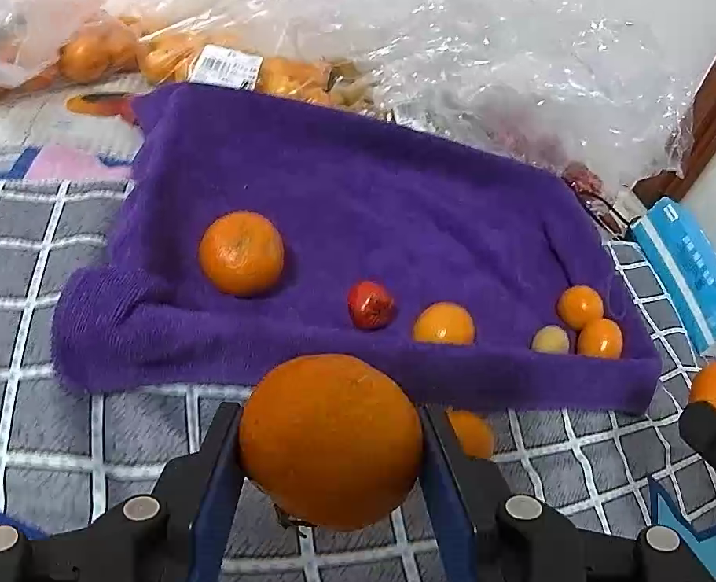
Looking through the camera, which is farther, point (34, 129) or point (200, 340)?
point (34, 129)

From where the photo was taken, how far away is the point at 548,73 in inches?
13.91

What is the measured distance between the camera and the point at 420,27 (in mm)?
372

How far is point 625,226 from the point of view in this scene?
489 mm

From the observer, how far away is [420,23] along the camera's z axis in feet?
1.217

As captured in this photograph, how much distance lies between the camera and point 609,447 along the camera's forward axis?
263mm

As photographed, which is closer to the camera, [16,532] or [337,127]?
[16,532]

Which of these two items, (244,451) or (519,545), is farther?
(244,451)

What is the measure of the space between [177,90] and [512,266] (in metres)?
0.265

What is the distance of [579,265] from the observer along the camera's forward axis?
1.163ft

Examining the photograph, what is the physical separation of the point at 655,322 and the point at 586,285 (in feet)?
0.338

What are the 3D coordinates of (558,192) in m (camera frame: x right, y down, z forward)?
(0.178, -0.087, 0.398)

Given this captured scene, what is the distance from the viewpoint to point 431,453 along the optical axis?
9.9 cm

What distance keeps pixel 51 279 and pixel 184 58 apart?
0.235 metres

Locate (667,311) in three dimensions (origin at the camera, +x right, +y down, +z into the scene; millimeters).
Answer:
(287, 19, 382)

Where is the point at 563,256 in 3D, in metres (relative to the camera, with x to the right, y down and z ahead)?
(0.166, -0.028, 0.365)

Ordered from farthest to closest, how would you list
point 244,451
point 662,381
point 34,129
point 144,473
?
1. point 662,381
2. point 34,129
3. point 144,473
4. point 244,451

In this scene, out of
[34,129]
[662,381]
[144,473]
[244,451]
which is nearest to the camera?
[244,451]

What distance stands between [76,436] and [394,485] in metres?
0.134

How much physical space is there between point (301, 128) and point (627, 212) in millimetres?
431

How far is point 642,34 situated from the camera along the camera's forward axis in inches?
10.96

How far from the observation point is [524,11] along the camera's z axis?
1.059ft

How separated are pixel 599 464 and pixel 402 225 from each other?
0.202 m
